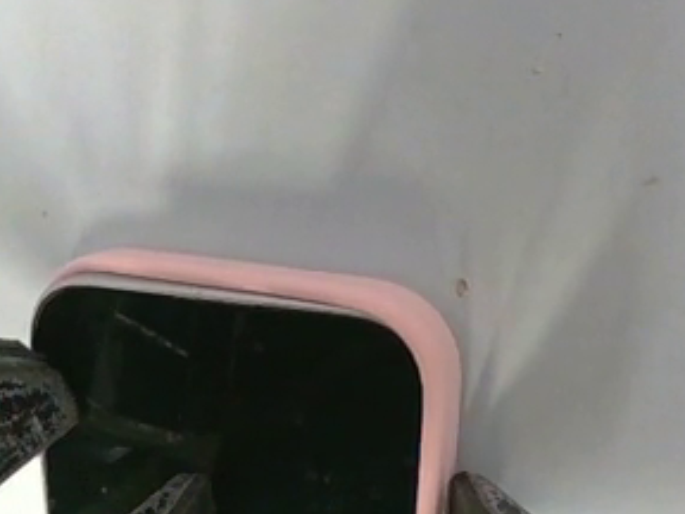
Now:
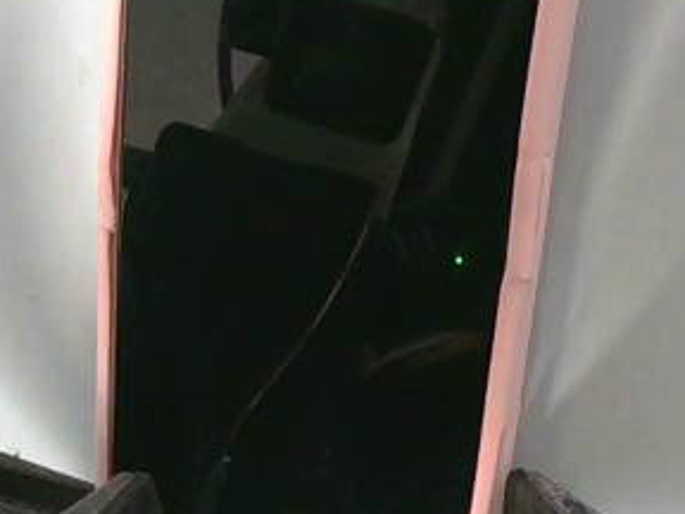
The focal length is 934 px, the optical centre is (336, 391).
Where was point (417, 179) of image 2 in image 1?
out of view
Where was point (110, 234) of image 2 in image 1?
out of view
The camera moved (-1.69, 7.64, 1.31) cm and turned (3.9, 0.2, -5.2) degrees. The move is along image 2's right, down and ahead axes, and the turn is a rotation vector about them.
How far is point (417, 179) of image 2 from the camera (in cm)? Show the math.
In image 1: out of view, so can't triangulate
Estimated depth ≈ 13.7 cm
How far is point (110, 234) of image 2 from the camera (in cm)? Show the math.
In image 1: out of view, so can't triangulate
Estimated depth ≈ 16.3 cm
